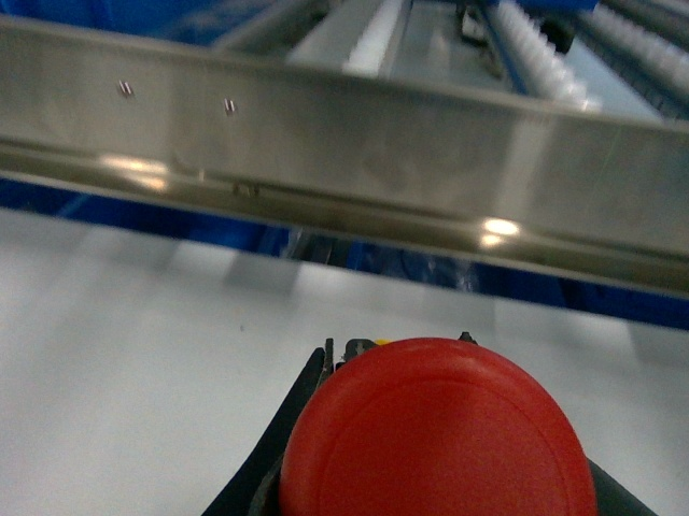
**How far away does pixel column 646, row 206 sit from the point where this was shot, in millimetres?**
224 millimetres.

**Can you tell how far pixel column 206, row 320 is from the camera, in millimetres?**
327 millimetres.

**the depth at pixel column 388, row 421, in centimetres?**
6.1 centimetres.

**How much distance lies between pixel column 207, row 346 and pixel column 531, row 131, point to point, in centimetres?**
25.0 centimetres.

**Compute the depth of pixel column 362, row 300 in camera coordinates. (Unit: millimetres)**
348 millimetres.

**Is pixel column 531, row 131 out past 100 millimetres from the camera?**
Yes.

